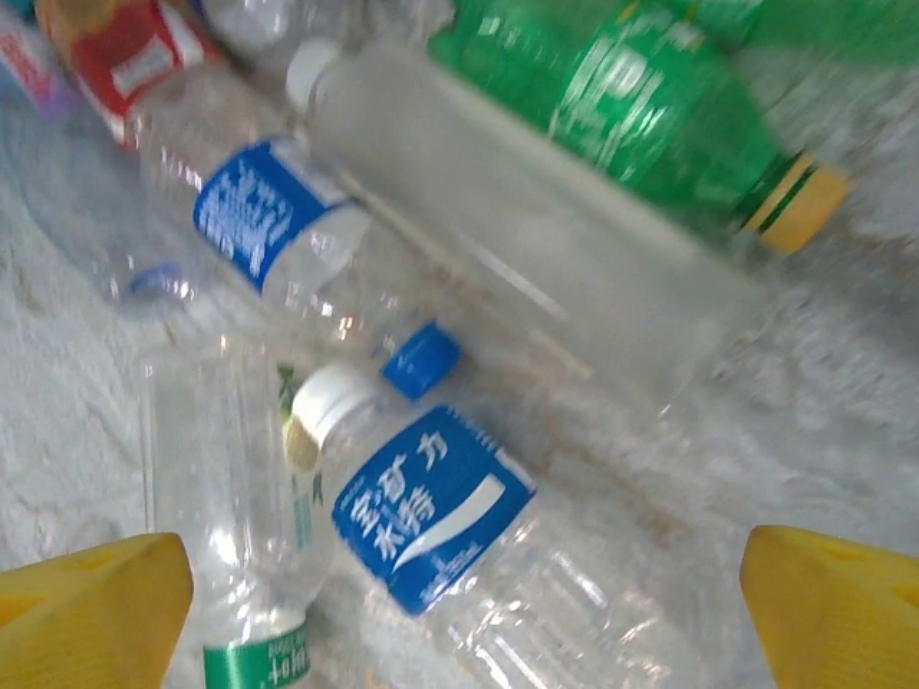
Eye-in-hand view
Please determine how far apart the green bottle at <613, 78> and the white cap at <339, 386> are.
about 0.142m

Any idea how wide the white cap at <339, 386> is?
about 0.030m

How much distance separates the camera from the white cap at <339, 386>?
about 0.208m

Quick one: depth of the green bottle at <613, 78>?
about 0.182m

